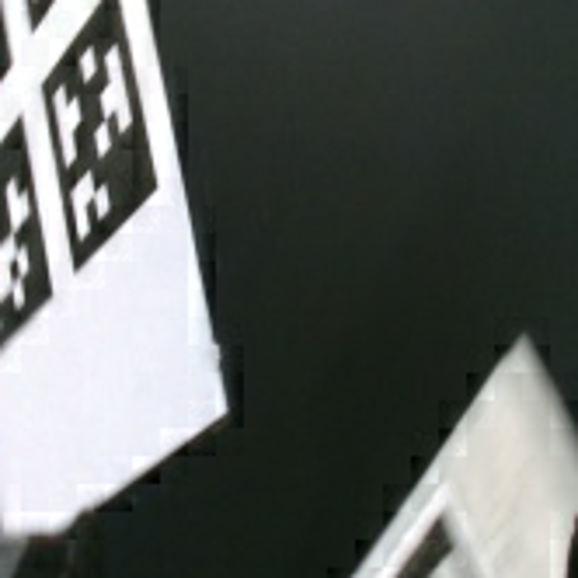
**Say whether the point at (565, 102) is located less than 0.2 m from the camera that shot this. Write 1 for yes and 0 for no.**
1

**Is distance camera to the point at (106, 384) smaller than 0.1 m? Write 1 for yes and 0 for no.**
0

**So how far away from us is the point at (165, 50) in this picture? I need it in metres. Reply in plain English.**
Approximately 0.196 m.

